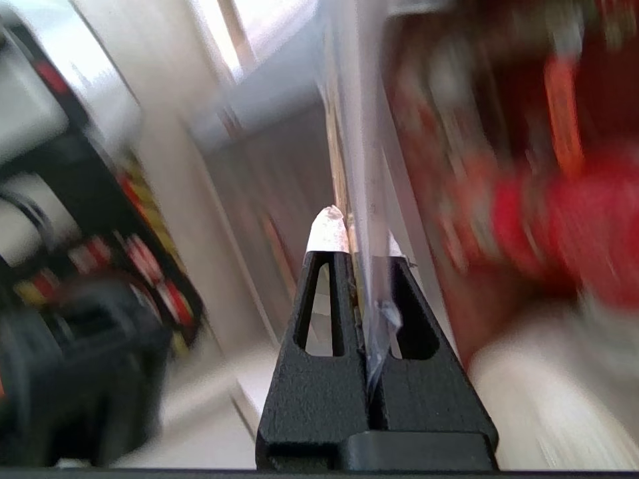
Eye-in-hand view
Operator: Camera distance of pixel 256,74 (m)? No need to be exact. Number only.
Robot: 0.49
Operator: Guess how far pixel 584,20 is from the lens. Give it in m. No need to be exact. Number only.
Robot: 0.28
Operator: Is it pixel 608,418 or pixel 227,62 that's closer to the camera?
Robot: pixel 608,418
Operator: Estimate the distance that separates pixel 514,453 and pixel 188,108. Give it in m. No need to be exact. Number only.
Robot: 1.12
